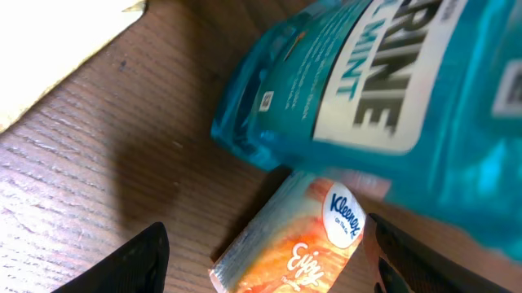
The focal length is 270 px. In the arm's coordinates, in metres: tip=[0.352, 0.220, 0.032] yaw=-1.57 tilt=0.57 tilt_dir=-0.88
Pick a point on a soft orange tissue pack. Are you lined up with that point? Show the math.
Soft orange tissue pack: at (302, 237)
Where the gripper would land: (221, 208)
Error right in the image: about 0.028 m
Error up in the image: about -0.009 m
Image right, in the arm's axes = (cos(yaw), sin(yaw)) = (cos(-1.57), sin(-1.57)) = (0.001, -1.000)
Image up, in the arm's axes = (-sin(yaw), cos(yaw)) = (1.000, 0.001)
Move = error right * image right + error up * image up = 0.028 * (0.001, -1.000) + (-0.009) * (1.000, 0.001) = (-0.009, -0.028) m
Target = tip + move = (0.352, 0.220) + (-0.009, -0.028) = (0.343, 0.192) m
Distance to move = sqrt((-0.009)^2 + (-0.028)^2) = 0.029 m
Lined up (within 0.02 m)? 0.029 >= 0.02, so no
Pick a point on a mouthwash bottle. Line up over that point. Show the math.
Mouthwash bottle: at (367, 90)
Where the gripper would land: (221, 208)
Error right in the image: about 0.010 m
Error up in the image: about 0.050 m
Image right, in the arm's axes = (cos(yaw), sin(yaw)) = (cos(-1.57), sin(-1.57)) = (0.001, -1.000)
Image up, in the arm's axes = (-sin(yaw), cos(yaw)) = (1.000, 0.001)
Move = error right * image right + error up * image up = 0.010 * (0.001, -1.000) + 0.050 * (1.000, 0.001) = (0.050, -0.010) m
Target = tip + move = (0.352, 0.220) + (0.050, -0.010) = (0.402, 0.210) m
Distance to move = sqrt(0.050^2 + (-0.010)^2) = 0.051 m
Lined up before moving (within 0.02 m)? 0.051 >= 0.02, so no
